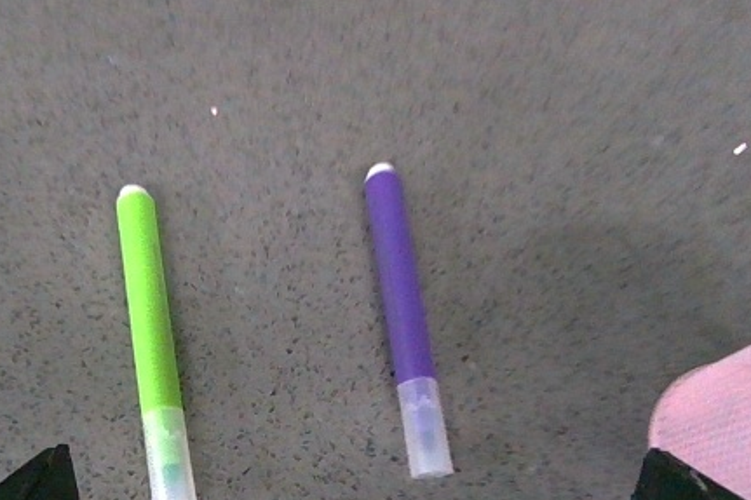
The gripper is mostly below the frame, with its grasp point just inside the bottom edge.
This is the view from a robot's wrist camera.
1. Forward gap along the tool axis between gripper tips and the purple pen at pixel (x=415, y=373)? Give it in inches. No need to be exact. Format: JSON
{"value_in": 6}
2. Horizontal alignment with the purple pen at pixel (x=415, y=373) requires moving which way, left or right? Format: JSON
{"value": "right"}
